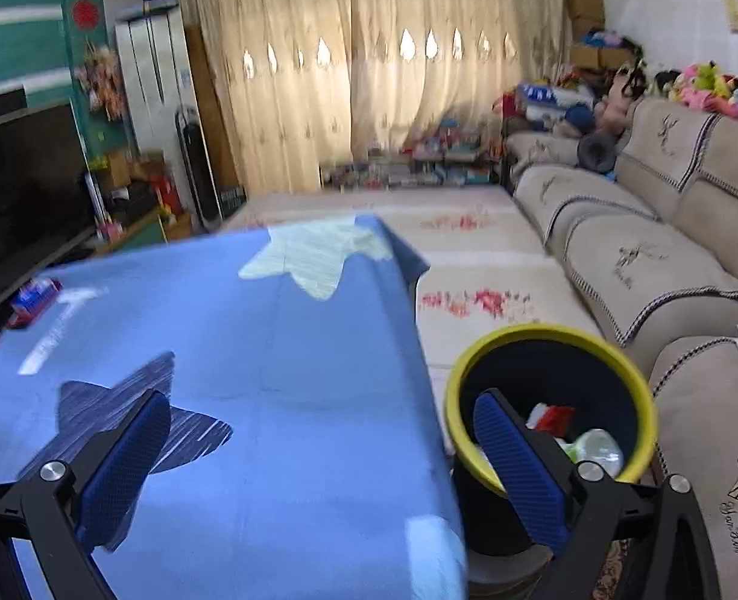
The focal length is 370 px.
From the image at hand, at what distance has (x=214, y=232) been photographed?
8.111ft

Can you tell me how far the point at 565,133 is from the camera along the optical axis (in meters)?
1.823

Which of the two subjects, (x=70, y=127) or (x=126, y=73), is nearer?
(x=70, y=127)

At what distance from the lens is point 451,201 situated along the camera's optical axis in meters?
2.201

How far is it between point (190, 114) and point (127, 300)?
2252 mm

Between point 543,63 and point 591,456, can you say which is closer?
point 591,456

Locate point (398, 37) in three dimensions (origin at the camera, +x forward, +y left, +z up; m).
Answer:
(2.245, -0.281, 1.927)

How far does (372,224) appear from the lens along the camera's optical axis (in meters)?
0.536

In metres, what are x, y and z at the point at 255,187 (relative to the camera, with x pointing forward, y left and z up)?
(2.938, 0.949, 0.954)

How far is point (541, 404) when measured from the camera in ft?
1.453

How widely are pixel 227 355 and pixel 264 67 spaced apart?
2847 millimetres

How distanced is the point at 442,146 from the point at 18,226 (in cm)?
274.7

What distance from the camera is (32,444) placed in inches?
9.10

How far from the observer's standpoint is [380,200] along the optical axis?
2301 mm

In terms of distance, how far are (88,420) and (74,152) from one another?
84.63 inches

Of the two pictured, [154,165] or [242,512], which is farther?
[154,165]

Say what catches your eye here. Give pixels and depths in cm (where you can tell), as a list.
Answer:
- pale crumpled bag (596,447): 26.9 cm
- red wrapper (551,417): 37.6 cm
- sofa (687,257)
- yellow-rimmed bin (457,378): 36.5 cm

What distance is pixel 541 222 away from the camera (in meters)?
1.584
